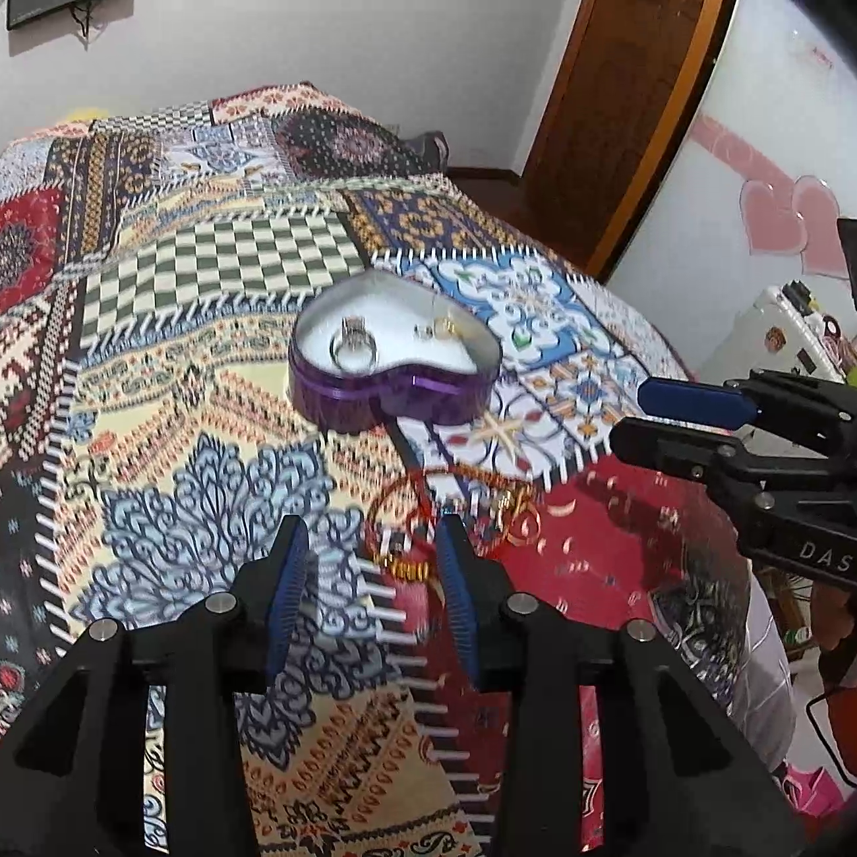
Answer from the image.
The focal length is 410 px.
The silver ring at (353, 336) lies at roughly 190mm from the camera.
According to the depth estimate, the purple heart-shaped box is 177mm from the camera.
